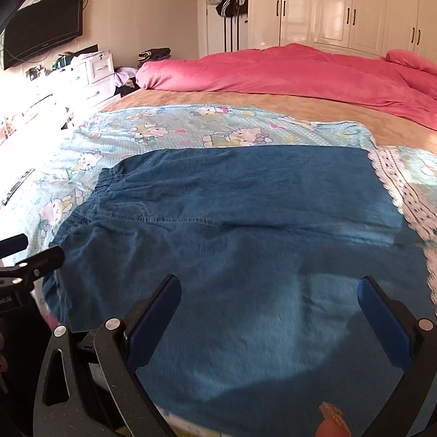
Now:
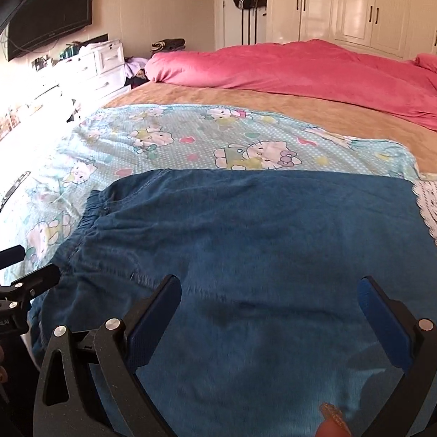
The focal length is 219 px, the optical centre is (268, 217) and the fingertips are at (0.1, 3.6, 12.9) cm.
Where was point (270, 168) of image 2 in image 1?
[246, 145]
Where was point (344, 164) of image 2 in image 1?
[308, 140]
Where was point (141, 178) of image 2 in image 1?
[145, 157]
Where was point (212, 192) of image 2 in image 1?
[201, 161]
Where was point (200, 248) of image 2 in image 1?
[193, 195]
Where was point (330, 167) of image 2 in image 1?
[296, 143]
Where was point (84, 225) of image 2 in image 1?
[98, 192]
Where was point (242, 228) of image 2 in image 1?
[224, 181]
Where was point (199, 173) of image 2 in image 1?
[191, 150]
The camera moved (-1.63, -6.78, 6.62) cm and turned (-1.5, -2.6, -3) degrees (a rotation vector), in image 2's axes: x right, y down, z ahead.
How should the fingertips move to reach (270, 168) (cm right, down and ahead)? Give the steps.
In image 1: (246, 145)
Lens distortion: too large to triangulate
Depth by eye ~ 30.2 cm
Right of the camera ~ 0.2 cm
Down from the camera ~ -7.0 cm
From the fingertips = (right, down, depth) - fingertips = (0.2, -7.0, 30.2) - (0.1, 3.6, 12.9) = (0.1, -10.6, 17.3) cm
Would the fingertips close on that exact spot? no
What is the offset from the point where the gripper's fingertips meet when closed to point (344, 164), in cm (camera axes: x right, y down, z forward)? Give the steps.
In image 1: (308, 140)
Lens distortion: too large to triangulate
Depth by eye ~ 31.0 cm
Right of the camera ~ 11.5 cm
Down from the camera ~ -8.0 cm
From the fingertips = (right, down, depth) - fingertips = (11.5, -8.0, 31.0) - (0.1, 3.6, 12.9) = (11.4, -11.6, 18.1) cm
Would the fingertips close on that exact spot? no
